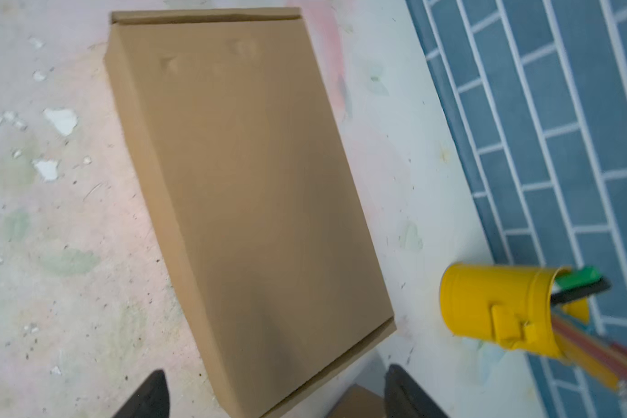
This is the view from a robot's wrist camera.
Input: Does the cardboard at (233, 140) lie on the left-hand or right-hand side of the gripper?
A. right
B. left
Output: B
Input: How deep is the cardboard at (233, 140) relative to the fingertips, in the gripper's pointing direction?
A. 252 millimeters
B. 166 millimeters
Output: B
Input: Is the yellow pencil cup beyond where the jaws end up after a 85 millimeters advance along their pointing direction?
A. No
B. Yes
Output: B
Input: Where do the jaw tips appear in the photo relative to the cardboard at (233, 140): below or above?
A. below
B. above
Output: A
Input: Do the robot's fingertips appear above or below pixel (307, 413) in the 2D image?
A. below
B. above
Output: B
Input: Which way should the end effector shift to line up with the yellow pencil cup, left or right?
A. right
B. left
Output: A
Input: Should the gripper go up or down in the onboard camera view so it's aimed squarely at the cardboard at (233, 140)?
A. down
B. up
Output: B
